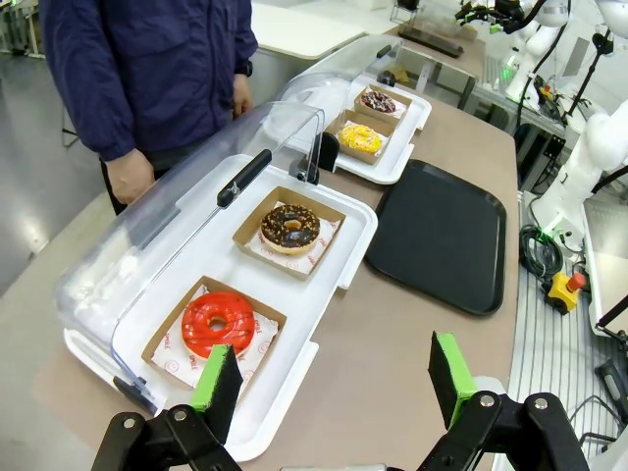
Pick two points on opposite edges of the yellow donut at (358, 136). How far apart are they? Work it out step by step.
True size ≈ 8.9 cm
Edges: (341, 132), (381, 142)
Size in pixels = √((381 − 341)² + (142 − 132)²) = 41 px
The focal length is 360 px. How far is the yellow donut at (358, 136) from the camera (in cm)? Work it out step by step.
Depth = focal length × true size ÷ size in pixels = 360 × 8.9 ÷ 41 = 78.1 cm
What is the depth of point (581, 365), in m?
0.649
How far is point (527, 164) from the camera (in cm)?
200.6
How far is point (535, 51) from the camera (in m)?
1.146
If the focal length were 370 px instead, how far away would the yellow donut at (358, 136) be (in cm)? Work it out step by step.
Depth = focal length × true size ÷ size in pixels = 370 × 8.9 ÷ 41 = 80.3 cm
